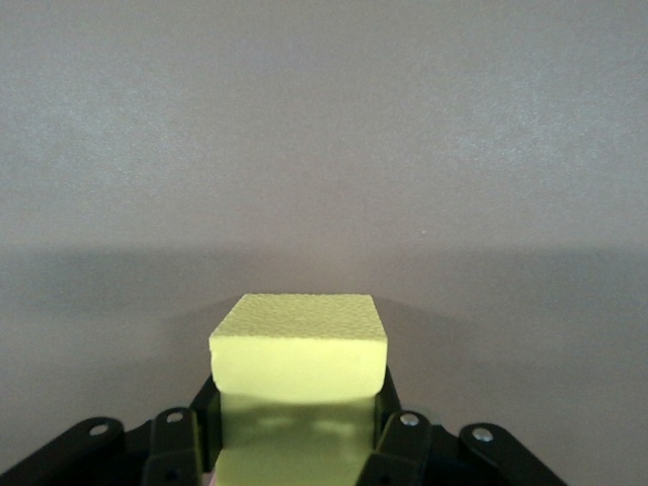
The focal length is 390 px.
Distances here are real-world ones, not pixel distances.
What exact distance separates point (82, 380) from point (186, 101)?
0.144 metres

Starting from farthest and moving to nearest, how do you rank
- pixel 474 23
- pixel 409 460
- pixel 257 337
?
pixel 474 23
pixel 257 337
pixel 409 460

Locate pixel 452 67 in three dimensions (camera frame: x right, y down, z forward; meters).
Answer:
(0.054, -0.078, 0.170)

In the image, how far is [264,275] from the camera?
0.183 meters

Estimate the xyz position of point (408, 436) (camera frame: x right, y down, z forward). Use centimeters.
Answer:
(2.2, 5.2, 10.7)

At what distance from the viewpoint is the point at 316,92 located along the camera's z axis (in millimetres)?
172

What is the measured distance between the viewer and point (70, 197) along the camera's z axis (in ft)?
0.593

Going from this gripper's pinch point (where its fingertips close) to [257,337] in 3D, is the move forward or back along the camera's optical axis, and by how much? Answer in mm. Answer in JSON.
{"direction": "back", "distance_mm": 36}

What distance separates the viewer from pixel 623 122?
0.561 feet

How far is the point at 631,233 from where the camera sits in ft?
0.580

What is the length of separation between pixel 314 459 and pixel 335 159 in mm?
120

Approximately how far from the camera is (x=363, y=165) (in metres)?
0.176

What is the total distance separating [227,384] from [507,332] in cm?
12.9

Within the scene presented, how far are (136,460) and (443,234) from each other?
14.3cm

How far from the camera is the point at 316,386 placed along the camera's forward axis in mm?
131

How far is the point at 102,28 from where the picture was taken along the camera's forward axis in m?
0.171

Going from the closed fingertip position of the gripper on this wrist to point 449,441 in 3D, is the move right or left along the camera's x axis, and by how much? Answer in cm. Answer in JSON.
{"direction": "right", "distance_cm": 4.6}

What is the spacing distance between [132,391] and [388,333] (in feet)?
0.422

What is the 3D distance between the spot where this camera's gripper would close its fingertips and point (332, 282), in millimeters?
51

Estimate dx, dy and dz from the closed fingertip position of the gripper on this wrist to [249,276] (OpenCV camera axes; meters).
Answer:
(-0.026, -0.048, 0.019)

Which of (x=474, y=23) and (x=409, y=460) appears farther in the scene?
(x=474, y=23)

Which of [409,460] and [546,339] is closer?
[409,460]

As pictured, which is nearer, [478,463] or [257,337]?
[478,463]

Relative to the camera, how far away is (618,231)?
0.177 metres

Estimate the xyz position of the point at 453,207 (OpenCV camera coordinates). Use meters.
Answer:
(0.057, -0.018, 0.177)

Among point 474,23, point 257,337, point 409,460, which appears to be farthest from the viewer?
point 474,23

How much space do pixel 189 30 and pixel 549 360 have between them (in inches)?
8.78
